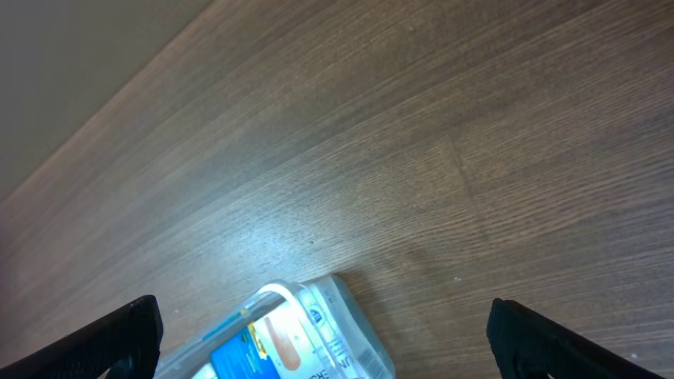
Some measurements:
How far above or below the gripper's pointing line does the container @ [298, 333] sit in the in-hand camera?
[a] down by 16 cm
[b] up by 16 cm
=> a
Would moving the gripper 20 cm in its pointing direction leave it still before the container?
[a] No
[b] Yes
=> a
For alignment with the container, would you move the gripper left or right?
[a] right
[b] left
=> b
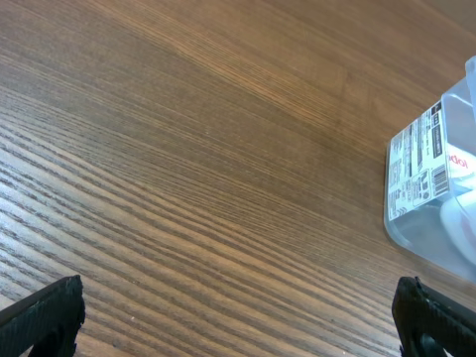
Would moving the gripper 20 cm in its pointing direction leave it still before the container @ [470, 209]?
[a] No
[b] Yes
=> a
For alignment with the container, would you move the gripper left or right?
[a] right
[b] left
=> a
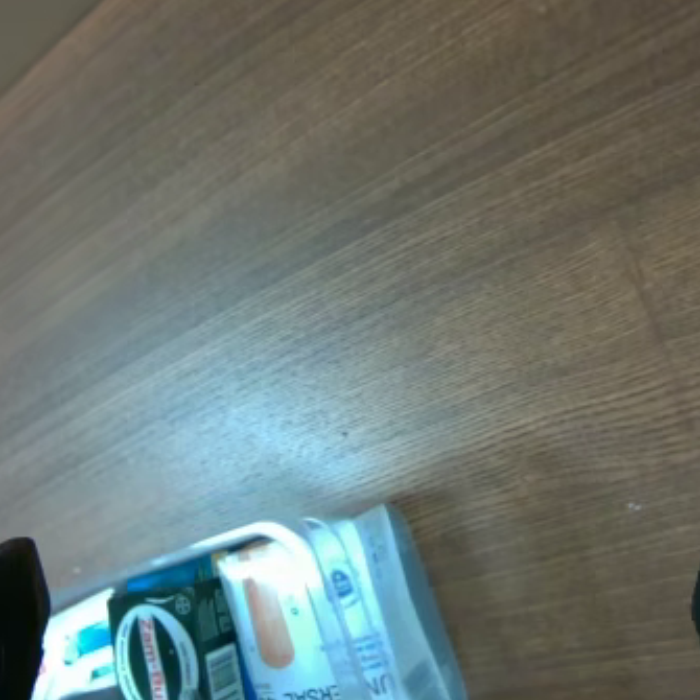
Would moving the gripper 7 cm in its pointing direction leave it still before the container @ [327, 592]?
[a] Yes
[b] No
=> a
For alignment with the container, would you move the gripper left or right?
[a] right
[b] left
=> b
